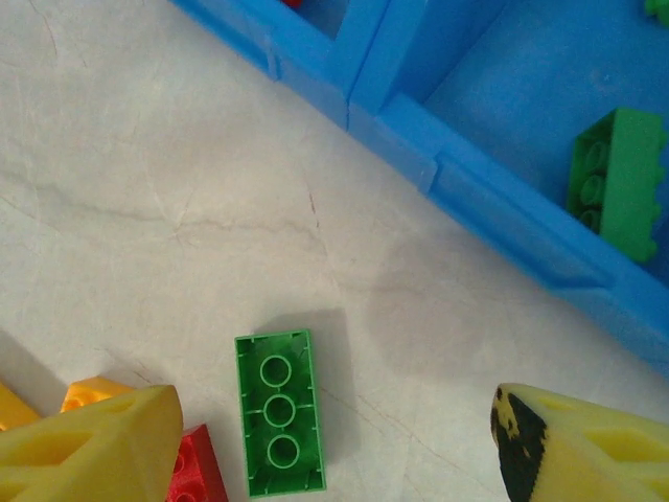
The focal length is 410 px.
Input: How far into the scene is the green brick at <278, 411>, counting from the camera? No need to be exact.
Output: 17 centimeters
Input: Estimate the distance between the camera and pixel <181, 279>. No need to be exact.
Output: 20 centimeters
Input: So how far away from us is pixel <411, 198> in this picture? No need to be exact.
Output: 20 centimeters
